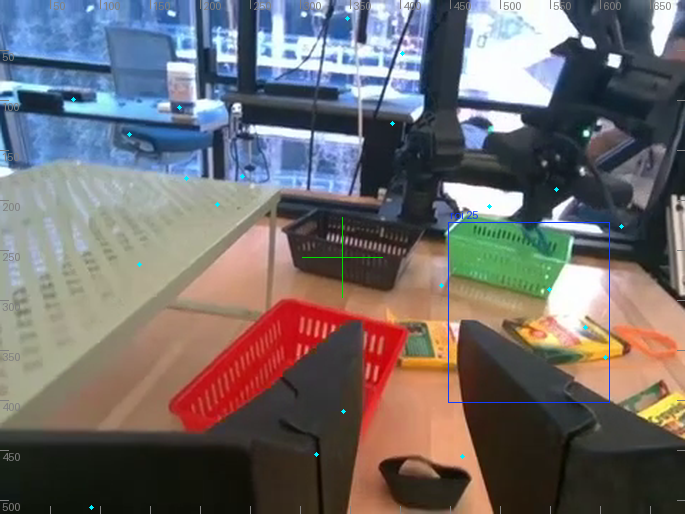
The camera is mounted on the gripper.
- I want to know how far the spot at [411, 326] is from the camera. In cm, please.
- Approx. 46.7 cm.
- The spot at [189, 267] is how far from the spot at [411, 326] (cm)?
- Approx. 26.3 cm.
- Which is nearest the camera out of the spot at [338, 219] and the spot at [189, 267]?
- The spot at [189, 267].
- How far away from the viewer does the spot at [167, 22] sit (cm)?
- Approx. 291.1 cm.
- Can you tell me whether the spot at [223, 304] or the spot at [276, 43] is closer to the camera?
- The spot at [223, 304].
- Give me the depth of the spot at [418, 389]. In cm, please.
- Approx. 39.0 cm.
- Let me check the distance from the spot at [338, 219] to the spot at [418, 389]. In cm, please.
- Approx. 34.3 cm.
